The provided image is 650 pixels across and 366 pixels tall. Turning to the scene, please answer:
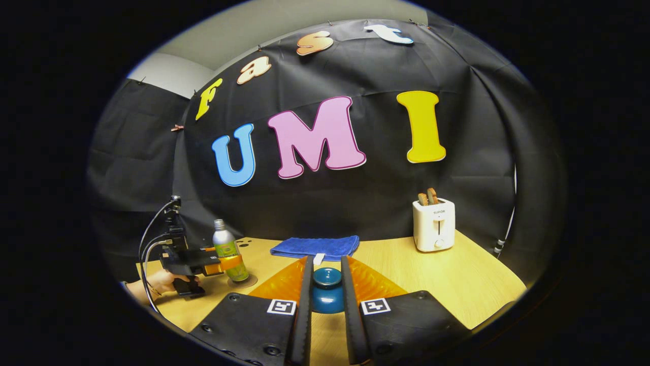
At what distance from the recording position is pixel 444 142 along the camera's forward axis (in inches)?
18.45

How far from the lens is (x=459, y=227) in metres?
0.490

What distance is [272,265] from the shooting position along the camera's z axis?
0.531 m

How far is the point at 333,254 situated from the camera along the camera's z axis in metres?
0.541

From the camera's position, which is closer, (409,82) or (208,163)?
(409,82)

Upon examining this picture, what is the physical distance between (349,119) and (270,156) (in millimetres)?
401

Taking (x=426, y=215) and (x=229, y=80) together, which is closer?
(x=426, y=215)

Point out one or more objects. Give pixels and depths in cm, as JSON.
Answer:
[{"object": "teacup lid", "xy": [327, 290], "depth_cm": 9.6}]

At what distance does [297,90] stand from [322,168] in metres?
0.444

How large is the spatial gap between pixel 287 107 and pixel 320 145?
28.0 cm

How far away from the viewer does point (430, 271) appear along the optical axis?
0.300 metres

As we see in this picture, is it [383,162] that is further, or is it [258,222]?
[258,222]

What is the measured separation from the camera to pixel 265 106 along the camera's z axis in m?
0.684

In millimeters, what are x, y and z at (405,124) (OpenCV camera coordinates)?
(296, -267, 515)

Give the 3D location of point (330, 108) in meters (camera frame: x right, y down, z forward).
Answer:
(0.018, -0.372, 0.596)

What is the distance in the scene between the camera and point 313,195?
2.261 feet

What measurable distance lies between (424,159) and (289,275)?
1.957 feet

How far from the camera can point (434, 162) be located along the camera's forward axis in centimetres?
50.3
